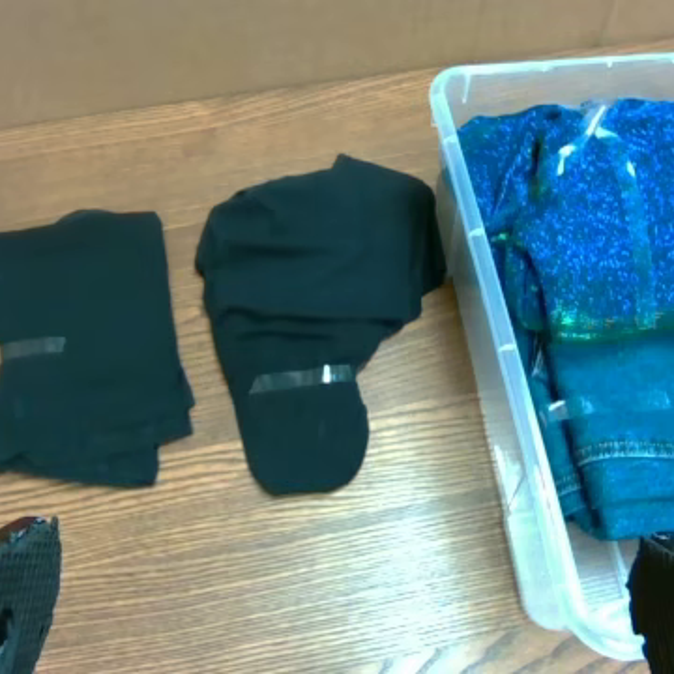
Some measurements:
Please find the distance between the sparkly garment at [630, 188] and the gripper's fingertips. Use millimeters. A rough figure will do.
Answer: 364 mm.
